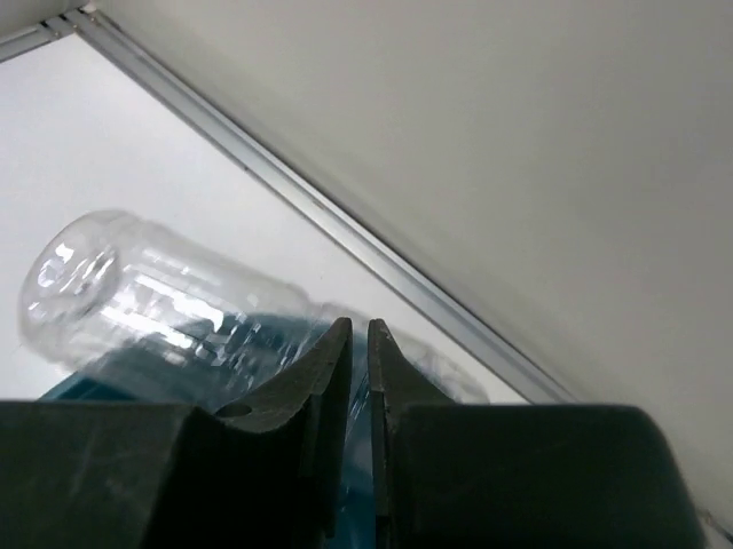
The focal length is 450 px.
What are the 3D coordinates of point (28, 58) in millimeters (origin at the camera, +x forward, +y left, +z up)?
(619, 485, 296)

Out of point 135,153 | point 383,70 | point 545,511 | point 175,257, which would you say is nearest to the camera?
point 545,511

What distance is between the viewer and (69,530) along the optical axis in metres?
0.029

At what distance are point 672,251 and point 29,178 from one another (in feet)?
2.195

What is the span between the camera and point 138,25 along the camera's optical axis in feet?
2.128

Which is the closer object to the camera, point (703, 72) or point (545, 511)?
point (545, 511)

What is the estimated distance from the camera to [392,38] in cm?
36.5

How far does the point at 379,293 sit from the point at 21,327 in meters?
0.375

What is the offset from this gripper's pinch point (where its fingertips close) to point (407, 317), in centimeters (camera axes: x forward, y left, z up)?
(38.3, -4.2, -3.5)

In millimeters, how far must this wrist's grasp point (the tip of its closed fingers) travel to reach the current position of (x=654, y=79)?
240

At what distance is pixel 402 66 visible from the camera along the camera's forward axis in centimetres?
37.7

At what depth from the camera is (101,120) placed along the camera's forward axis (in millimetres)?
590

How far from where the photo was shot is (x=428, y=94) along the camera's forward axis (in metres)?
0.378

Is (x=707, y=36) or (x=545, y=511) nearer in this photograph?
(x=545, y=511)

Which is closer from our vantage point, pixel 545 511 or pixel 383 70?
pixel 545 511

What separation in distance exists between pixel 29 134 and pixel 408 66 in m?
0.501

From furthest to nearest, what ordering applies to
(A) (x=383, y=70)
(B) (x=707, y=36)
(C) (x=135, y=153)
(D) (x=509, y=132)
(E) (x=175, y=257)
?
(C) (x=135, y=153) → (E) (x=175, y=257) → (A) (x=383, y=70) → (D) (x=509, y=132) → (B) (x=707, y=36)

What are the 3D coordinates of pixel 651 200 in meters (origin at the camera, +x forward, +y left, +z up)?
(0.308, -0.189, 0.049)

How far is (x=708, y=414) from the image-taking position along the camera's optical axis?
15.72 inches

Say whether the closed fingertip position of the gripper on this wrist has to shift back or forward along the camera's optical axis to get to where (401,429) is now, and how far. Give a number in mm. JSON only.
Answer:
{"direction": "back", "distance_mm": 110}

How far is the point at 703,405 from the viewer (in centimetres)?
39.6

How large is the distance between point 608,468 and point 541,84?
32.6 centimetres

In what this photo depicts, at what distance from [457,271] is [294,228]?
0.680ft

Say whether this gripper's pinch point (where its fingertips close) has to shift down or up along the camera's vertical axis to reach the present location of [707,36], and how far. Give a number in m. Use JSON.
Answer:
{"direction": "up", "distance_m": 0.141}

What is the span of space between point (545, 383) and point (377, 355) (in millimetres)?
469

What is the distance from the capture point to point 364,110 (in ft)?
1.458

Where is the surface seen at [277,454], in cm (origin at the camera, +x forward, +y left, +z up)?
(6.2, 1.4, -2.5)
